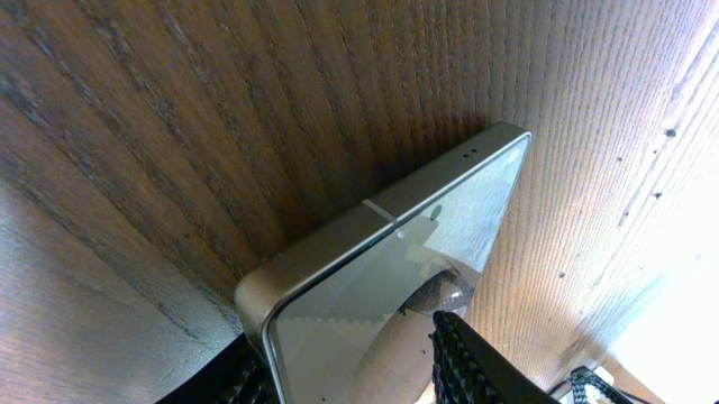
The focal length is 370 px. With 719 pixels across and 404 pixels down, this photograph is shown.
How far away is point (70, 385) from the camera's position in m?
0.075

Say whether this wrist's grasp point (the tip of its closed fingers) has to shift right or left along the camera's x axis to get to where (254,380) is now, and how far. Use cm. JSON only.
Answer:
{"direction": "left", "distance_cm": 2.0}

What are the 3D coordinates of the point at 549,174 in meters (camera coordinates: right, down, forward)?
(0.066, -0.010, 0.128)

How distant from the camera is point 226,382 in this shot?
6.1 centimetres

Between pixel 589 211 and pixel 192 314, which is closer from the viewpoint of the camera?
pixel 192 314

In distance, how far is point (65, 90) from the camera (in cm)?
4.7

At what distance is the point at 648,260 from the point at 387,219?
1.158ft

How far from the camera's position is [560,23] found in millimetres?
86

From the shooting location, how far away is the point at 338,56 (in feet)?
0.206

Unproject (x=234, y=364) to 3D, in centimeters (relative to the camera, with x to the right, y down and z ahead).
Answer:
(-2.3, 3.0, 6.6)

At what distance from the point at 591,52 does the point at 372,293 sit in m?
0.088

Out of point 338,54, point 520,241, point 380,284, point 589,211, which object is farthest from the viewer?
point 589,211

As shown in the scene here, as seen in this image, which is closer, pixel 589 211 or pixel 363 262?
pixel 363 262

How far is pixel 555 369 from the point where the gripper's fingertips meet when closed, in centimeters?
42.2

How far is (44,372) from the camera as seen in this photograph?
0.230ft

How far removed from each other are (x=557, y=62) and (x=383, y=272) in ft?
0.231

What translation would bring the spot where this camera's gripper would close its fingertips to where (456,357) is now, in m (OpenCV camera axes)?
(0.020, -0.003, -0.023)

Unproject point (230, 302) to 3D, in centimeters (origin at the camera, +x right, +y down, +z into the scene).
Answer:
(-3.1, 2.3, 8.5)

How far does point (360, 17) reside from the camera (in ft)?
0.199

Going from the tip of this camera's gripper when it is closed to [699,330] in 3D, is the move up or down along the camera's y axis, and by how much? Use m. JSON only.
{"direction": "down", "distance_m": 0.213}

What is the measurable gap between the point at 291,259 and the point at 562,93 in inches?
3.48

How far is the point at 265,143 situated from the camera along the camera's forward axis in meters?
0.065

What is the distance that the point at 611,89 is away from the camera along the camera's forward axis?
11.5 cm

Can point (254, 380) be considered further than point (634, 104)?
No

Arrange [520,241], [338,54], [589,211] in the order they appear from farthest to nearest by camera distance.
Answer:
1. [589,211]
2. [520,241]
3. [338,54]

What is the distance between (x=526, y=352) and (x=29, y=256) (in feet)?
1.006

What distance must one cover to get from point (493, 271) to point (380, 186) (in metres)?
0.088
